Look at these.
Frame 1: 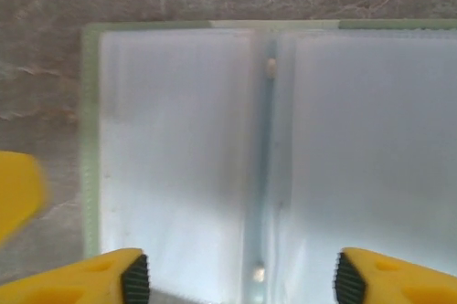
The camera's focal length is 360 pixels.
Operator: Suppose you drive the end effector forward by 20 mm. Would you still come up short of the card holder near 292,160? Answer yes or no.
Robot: Yes
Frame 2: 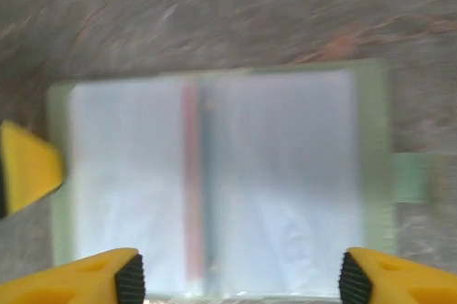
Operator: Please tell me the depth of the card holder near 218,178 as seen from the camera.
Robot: 159 mm
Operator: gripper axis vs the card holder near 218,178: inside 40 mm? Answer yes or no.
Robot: Yes
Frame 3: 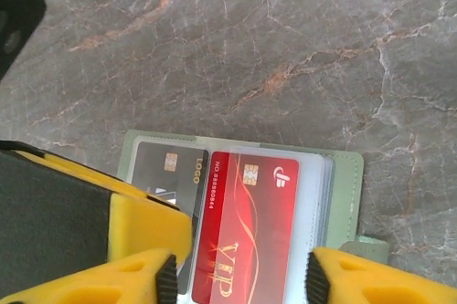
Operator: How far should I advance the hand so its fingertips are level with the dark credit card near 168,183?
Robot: 118 mm
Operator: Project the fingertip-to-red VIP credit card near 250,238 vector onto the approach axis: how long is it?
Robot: 77 mm
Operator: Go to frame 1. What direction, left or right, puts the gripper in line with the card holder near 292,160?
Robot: Right
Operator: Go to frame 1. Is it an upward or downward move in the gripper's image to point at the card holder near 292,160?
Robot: Up
